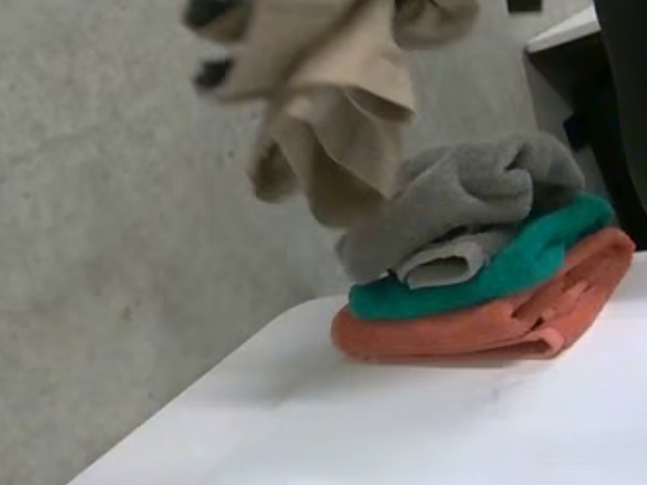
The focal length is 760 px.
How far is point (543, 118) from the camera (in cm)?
168.7
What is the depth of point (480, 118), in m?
1.48
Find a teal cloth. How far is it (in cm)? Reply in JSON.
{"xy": [532, 256], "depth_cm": 57.6}
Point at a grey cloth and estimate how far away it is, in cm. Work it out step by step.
Position in the image: (447, 262)
Edge pixels: (400, 281), (511, 237)
Size in pixels = √((511 - 400)² + (281 - 237)²) = 119 px
Actual size ≈ 9.6 cm
Depth = focal length × actual size / size in pixels = 760 × 9.6 / 119 = 61.3 cm
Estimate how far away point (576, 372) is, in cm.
53.6
